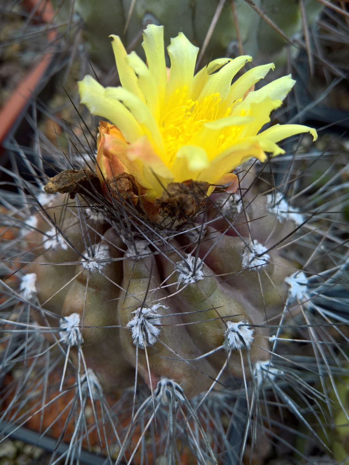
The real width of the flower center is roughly 14 mm.
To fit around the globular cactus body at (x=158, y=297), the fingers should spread 53 mm.
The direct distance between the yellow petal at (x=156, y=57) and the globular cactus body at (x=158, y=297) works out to 47 mm.
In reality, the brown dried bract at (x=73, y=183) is 5 mm wide.
